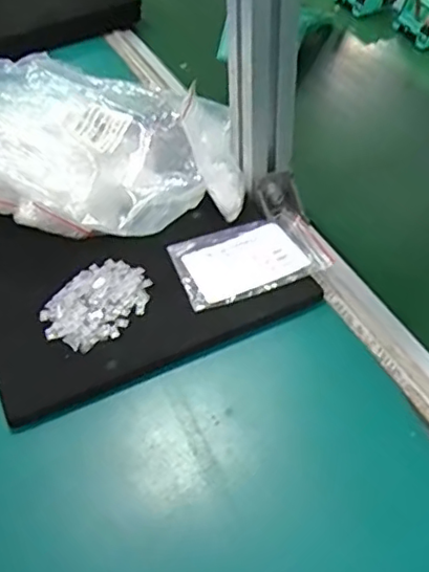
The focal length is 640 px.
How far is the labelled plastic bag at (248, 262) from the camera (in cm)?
52.8
